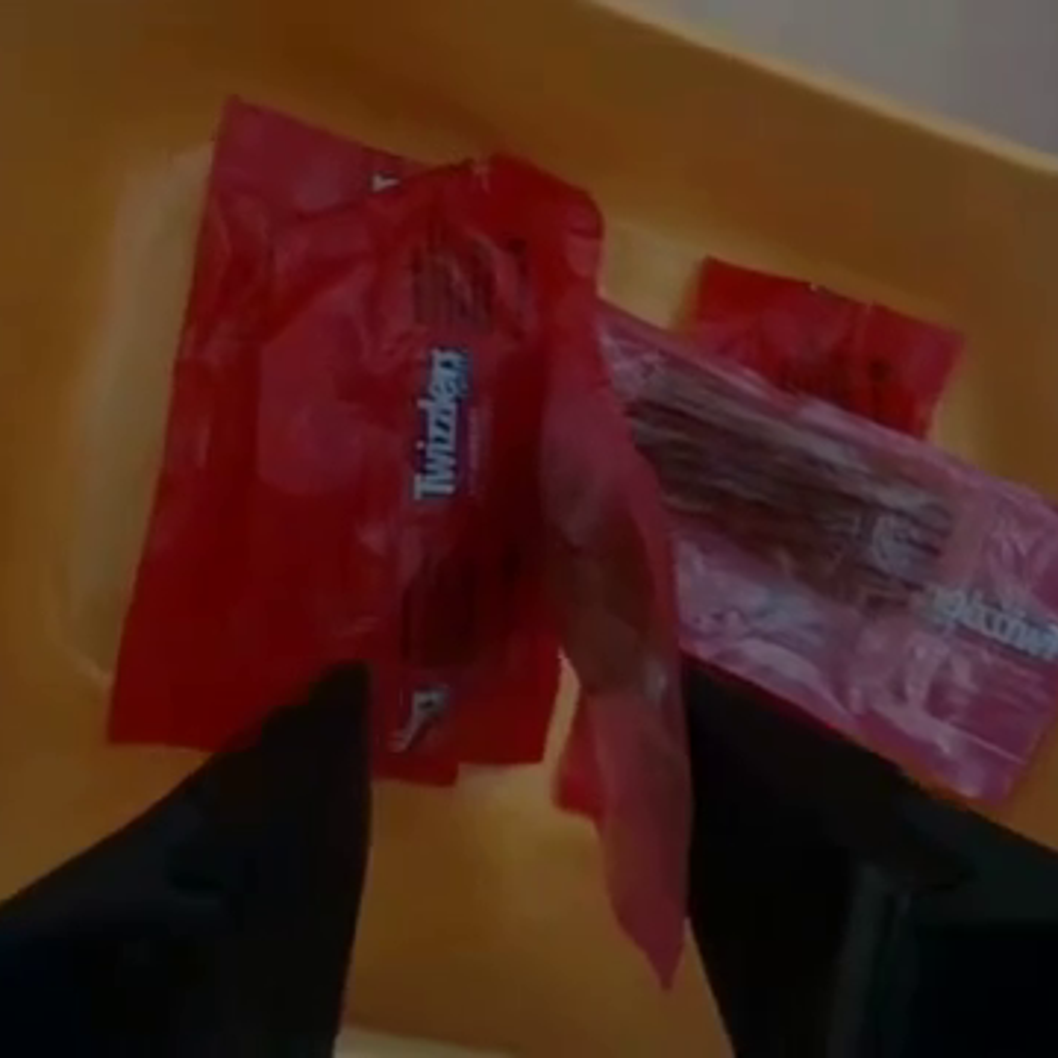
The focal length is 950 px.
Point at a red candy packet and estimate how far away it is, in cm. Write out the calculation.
Pixel: (844, 351)
Opposite edges: (697, 300), (943, 387)
Span in pixels = sqrt((943 - 697)**2 + (387 - 300)**2) = 261 px
Physical span ~ 5.5 cm
Depth = focal length * physical span / span in pixels = 950 * 5.5 / 261 = 20.0 cm
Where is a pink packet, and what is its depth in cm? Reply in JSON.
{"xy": [903, 592], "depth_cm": 17.0}
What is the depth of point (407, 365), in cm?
15.9
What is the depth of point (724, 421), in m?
0.175
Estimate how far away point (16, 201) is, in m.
0.135
